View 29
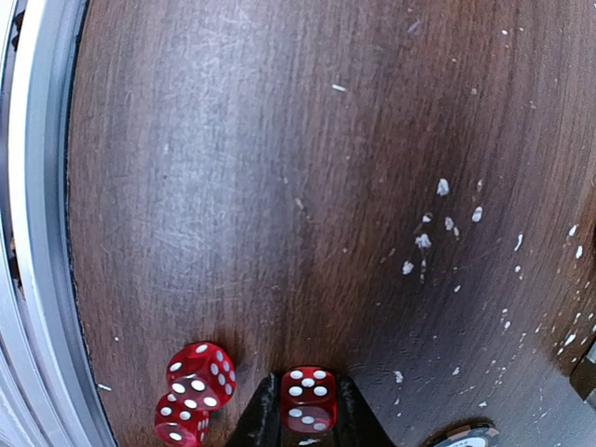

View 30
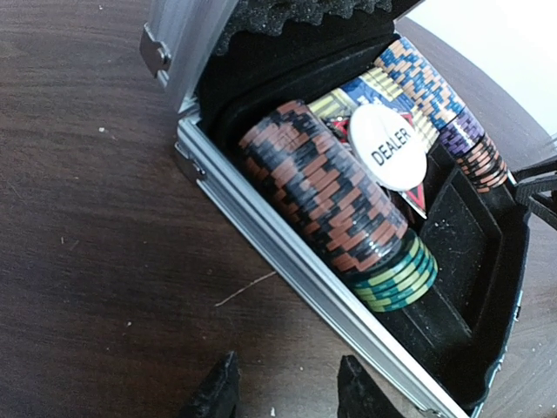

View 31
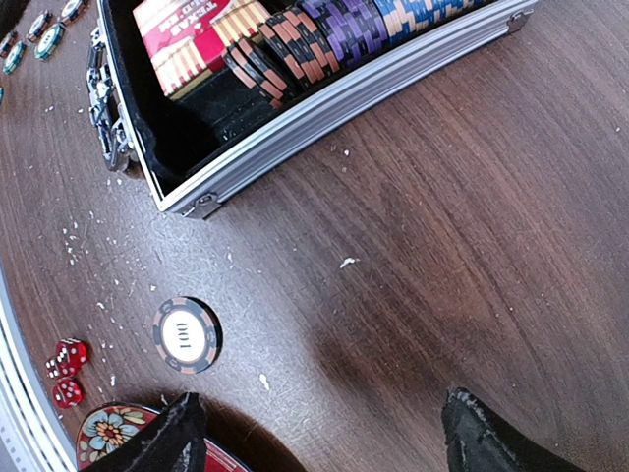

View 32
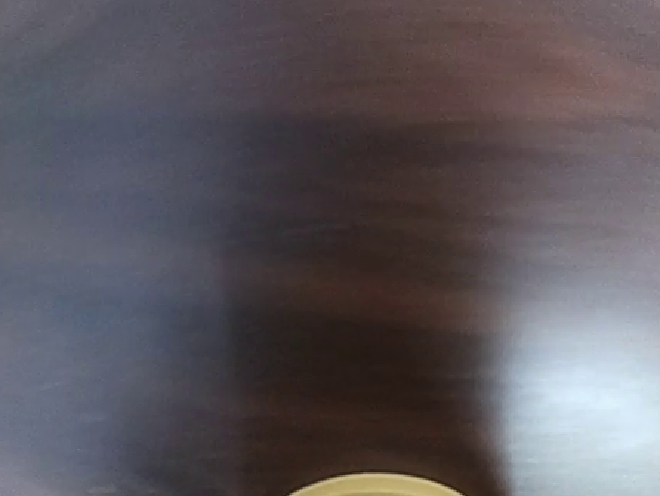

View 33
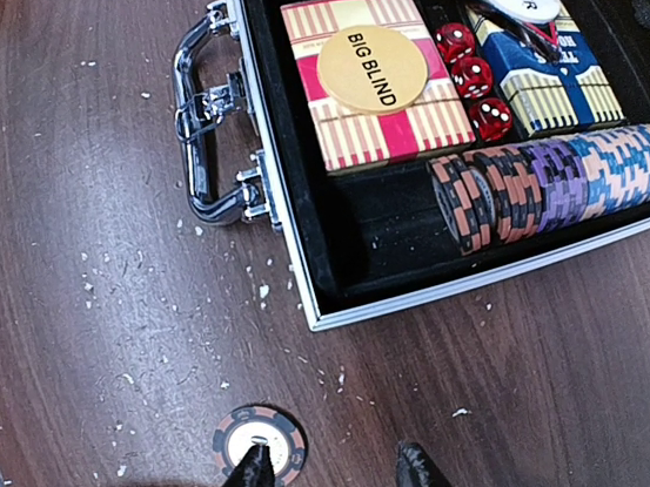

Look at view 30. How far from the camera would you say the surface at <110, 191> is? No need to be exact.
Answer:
Approximately 11 centimetres
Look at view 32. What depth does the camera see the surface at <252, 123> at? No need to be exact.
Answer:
Approximately 6 centimetres
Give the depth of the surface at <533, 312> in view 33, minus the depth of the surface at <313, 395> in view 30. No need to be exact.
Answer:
5 centimetres
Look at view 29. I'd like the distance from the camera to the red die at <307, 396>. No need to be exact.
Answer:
Approximately 8 centimetres
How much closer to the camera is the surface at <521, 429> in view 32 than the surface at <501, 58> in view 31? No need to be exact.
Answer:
6 centimetres
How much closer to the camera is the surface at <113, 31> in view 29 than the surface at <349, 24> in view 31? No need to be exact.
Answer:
5 centimetres
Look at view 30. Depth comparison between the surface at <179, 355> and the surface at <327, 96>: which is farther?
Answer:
The surface at <327, 96>
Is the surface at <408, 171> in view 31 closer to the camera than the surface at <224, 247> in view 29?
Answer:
No
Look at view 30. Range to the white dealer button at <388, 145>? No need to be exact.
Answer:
Approximately 13 centimetres
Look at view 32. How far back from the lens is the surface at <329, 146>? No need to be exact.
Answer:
Approximately 6 centimetres
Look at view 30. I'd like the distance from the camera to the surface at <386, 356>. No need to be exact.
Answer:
Approximately 11 centimetres
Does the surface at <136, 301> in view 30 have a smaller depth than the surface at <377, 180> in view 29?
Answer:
No
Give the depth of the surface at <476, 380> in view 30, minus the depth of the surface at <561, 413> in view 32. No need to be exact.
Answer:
5 centimetres
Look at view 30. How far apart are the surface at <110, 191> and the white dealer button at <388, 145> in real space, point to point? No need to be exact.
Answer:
Approximately 13 centimetres
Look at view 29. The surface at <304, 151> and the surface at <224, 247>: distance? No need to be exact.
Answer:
Approximately 3 centimetres
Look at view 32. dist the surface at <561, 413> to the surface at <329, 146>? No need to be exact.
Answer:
Approximately 6 centimetres
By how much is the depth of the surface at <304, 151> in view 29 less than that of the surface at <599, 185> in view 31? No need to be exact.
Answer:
5 centimetres
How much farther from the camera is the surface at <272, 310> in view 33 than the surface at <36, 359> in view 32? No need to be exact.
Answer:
9 centimetres
